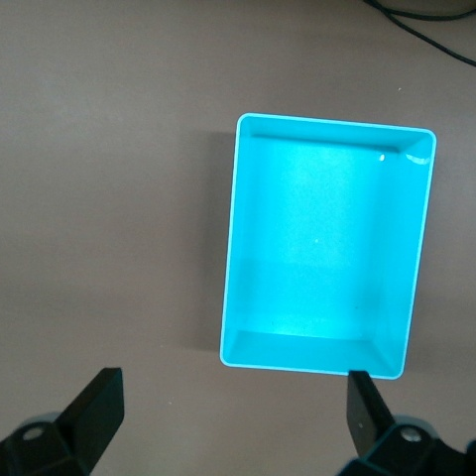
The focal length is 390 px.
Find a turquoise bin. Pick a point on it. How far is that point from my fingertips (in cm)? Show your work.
Where the fingertips would meet: at (238, 379), depth ≈ 16.4 cm
Turquoise bin: at (412, 249), depth ≈ 47.1 cm
Forward = object depth − fingertip depth = 47.1 − 16.4 = 30.7 cm
Right of the fingertips ≈ 19.3 cm
Down from the fingertips ≈ -4.8 cm
Straight-line distance = √(forward² + right² + down²) = √(30.7² + 19.3² + (-4.8)²) = 36.6 cm
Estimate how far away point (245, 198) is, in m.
0.547
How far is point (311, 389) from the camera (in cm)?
60.7
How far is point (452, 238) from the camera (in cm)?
57.5
